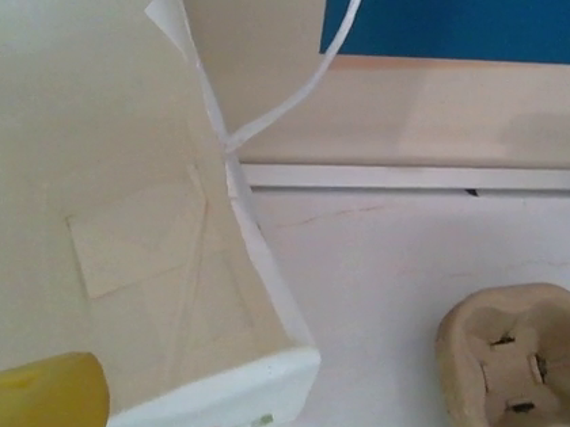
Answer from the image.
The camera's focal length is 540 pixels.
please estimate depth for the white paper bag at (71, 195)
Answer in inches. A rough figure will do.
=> I'd estimate 17 in.
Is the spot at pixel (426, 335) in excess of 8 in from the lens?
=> yes
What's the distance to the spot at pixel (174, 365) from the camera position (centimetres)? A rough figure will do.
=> Roughly 40 cm from the viewpoint.
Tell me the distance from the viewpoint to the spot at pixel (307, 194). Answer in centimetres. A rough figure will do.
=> 46 cm or so.
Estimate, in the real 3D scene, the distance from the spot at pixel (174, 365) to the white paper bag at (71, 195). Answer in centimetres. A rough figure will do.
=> Straight line: 16 cm.
